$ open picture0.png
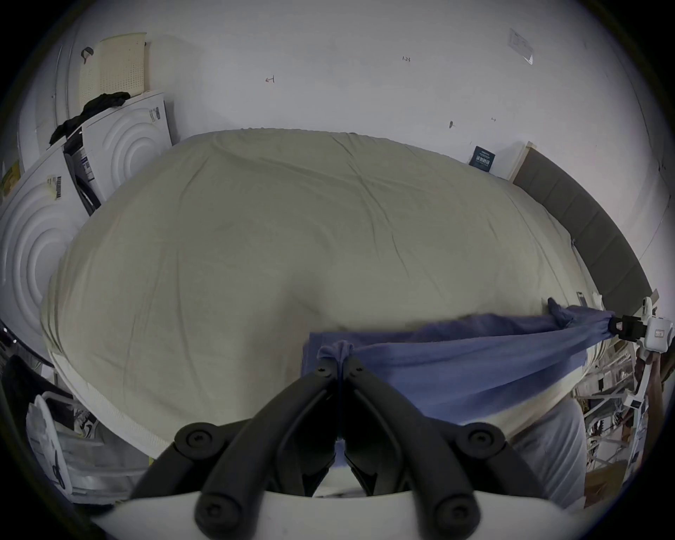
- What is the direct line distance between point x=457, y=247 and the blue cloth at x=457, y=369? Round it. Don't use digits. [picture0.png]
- Twenty-seven centimetres.
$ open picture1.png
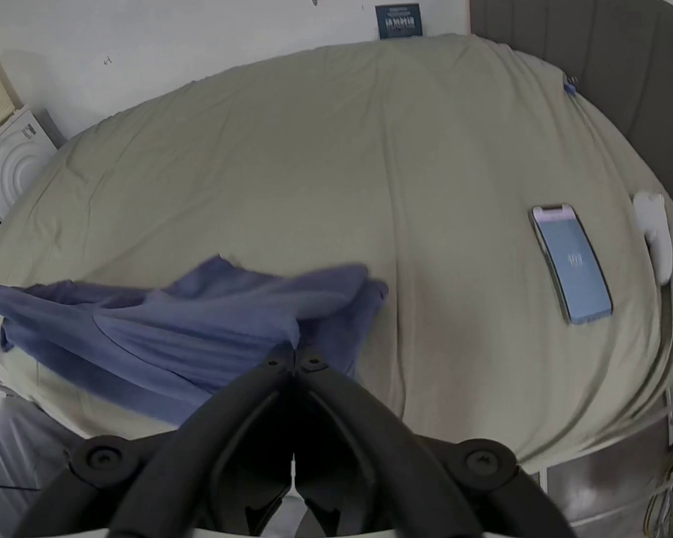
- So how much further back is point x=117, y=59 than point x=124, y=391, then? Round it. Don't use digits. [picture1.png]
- Forty-six centimetres.
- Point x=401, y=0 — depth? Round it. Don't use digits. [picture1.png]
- Seventy-one centimetres.
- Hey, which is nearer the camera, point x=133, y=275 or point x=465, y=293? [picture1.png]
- Point x=465, y=293.
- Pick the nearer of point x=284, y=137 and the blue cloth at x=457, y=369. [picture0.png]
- The blue cloth at x=457, y=369.
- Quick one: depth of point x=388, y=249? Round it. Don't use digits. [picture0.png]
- Thirty-two centimetres.
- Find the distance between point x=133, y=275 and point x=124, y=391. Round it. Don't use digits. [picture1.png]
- Sixteen centimetres.
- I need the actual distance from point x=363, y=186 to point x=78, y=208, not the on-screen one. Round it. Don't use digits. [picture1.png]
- Sixty-two centimetres.
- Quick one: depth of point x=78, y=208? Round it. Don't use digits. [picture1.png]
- Forty-three centimetres.
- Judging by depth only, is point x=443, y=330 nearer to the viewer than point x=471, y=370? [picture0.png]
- No.
